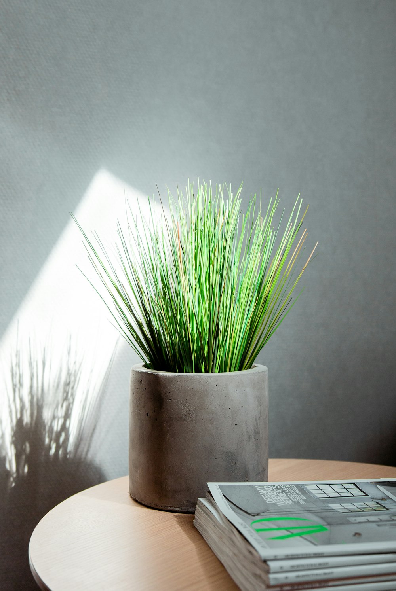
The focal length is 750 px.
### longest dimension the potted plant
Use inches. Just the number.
13.9

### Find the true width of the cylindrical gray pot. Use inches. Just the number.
5.9

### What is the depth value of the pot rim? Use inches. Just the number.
32.2

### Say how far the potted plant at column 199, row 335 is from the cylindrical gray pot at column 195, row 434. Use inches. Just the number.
4.2

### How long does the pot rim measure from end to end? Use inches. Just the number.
6.0

